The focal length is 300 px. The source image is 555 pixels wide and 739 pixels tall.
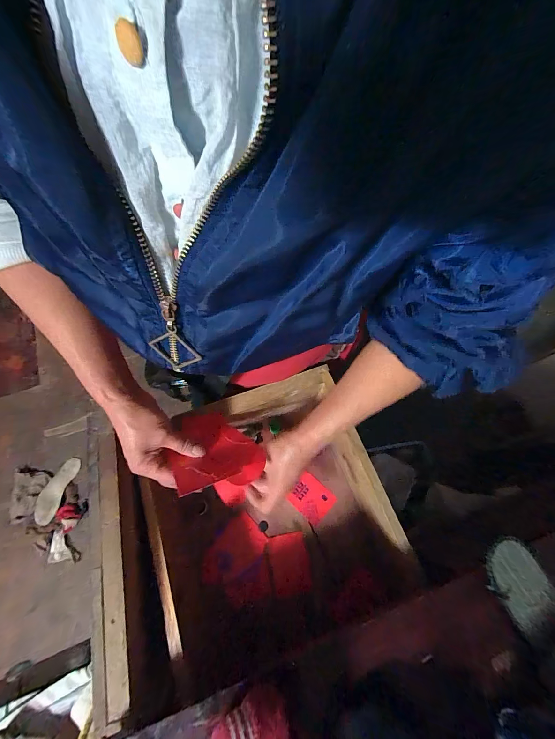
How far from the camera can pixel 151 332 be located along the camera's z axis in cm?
21.5

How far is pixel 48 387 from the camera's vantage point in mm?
1126

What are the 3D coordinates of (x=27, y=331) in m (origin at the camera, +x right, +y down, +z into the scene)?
(-0.989, -0.149, 1.183)

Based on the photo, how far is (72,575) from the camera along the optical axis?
98.3cm

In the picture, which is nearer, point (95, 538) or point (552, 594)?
point (552, 594)

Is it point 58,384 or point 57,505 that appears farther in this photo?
point 58,384

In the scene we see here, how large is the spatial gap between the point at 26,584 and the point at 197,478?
1.169 meters

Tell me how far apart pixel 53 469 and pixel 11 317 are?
2.157 ft

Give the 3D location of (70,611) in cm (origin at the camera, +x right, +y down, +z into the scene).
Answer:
(-65.2, 76.4, 94.1)

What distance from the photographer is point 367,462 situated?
1.306ft

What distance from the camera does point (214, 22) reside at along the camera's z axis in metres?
0.095

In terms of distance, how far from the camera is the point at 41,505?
1.022m

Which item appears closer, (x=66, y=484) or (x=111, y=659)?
(x=111, y=659)

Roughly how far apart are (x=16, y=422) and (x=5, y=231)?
1120 millimetres

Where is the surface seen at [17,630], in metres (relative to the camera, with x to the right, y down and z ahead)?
(-0.816, 0.819, 0.937)

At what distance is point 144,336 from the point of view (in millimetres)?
222

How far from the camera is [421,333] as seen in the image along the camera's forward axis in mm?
270

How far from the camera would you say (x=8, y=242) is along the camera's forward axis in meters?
0.263

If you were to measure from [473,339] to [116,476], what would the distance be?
1.297ft

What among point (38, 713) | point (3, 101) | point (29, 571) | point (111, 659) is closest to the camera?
point (3, 101)

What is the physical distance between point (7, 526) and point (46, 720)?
91.3 cm

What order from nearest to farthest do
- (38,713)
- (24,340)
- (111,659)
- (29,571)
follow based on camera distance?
1. (111,659)
2. (38,713)
3. (29,571)
4. (24,340)

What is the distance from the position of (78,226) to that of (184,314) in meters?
0.068
